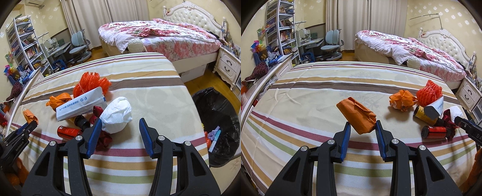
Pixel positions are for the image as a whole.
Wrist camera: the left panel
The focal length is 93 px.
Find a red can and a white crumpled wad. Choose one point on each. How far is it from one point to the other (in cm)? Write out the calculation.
Red can: pixel (67, 131), depth ≈ 12.7 cm
White crumpled wad: pixel (117, 115), depth ≈ 11.5 cm
Gap in the image plane ≈ 8.8 cm
Depth gap = 12.7 - 11.5 = 1.2 cm
Straight-line distance = √(gap in the image plane² + depth gap²) = √(8.8² + 1.2²) = 8.9 cm
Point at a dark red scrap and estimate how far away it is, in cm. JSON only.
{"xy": [104, 139], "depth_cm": 11.9}
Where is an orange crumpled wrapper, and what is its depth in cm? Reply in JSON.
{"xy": [58, 100], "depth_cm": 17.0}
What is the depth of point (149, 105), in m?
0.16
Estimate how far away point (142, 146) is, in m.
0.12
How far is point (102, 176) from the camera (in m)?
0.09
